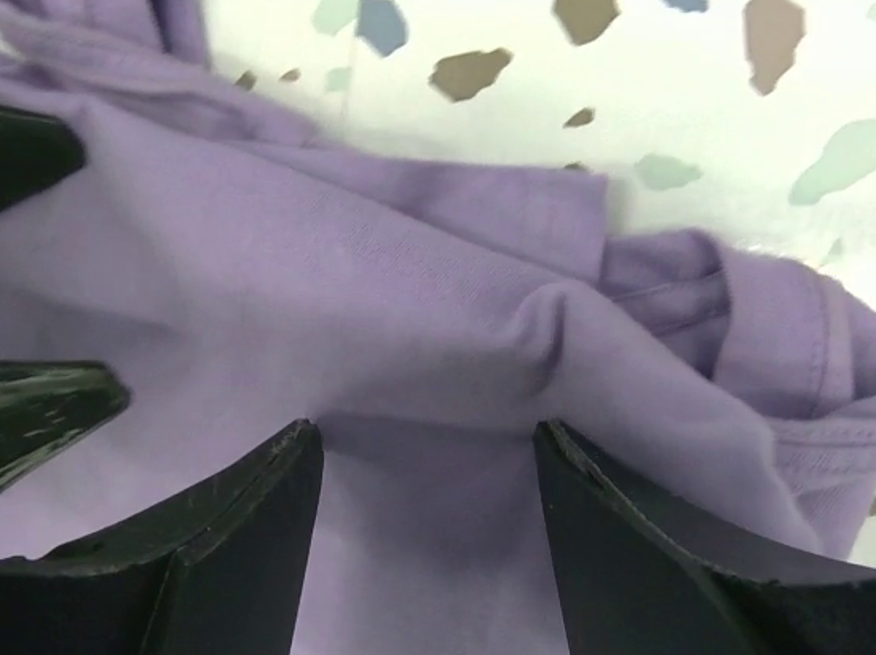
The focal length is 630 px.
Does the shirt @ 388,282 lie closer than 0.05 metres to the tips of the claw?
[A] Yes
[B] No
[A]

